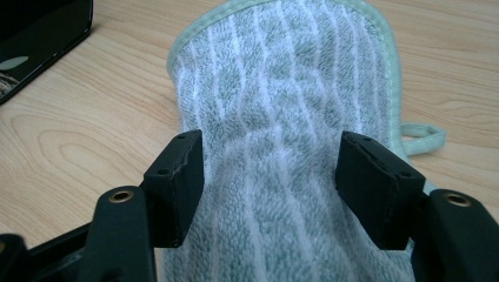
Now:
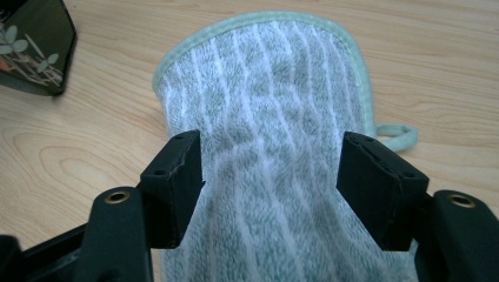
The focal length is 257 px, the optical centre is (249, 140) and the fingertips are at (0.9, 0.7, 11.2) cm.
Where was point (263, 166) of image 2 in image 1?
[279, 157]
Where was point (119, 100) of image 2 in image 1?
[125, 84]
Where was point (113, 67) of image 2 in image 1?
[120, 50]
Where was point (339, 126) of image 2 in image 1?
[363, 120]
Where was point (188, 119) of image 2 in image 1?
[200, 102]
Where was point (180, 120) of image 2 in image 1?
[191, 103]
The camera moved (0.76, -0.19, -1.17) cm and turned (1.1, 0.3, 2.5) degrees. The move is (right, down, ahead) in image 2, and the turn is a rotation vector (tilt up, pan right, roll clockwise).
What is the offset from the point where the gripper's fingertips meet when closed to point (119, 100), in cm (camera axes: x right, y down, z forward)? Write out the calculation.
Same point in image 1: (125, 84)
Lens distortion: small
With the camera's turn undone = (125, 84) rotated by (-1.1, -0.3, -2.5) degrees = (122, 94)
Shift in y = 94 - 100 = -6 px, too small to triangulate
Depth by eye ≈ 20.4 cm
Right of the camera = (x - centre x) × depth / focal length = (119 - 249) × 20.4 / 257 = -10.3 cm
Down from the camera = (y - centre y) × depth / focal length = (100 - 140) × 20.4 / 257 = -3.2 cm
From the fingertips = (right, down, depth) - fingertips = (-10.3, -3.2, 20.4) - (0.9, 0.7, 11.2) = (-11.2, -3.9, 9.2) cm
Would closing now pinch that exact spot? no
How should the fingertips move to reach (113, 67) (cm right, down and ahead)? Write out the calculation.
Same point in image 1: (120, 50)
Lens distortion: small
With the camera's turn undone = (120, 50) rotated by (-1.1, -0.3, -2.5) degrees = (115, 61)
Shift in y = 61 - 67 = -6 px, too small to triangulate
Depth by eye ≈ 23.2 cm
Right of the camera ≈ -12.4 cm
Down from the camera ≈ -6.7 cm
From the fingertips = (right, down, depth) - fingertips = (-12.4, -6.7, 23.2) - (0.9, 0.7, 11.2) = (-13.3, -7.4, 12.0) cm
Would closing now pinch that exact spot? no
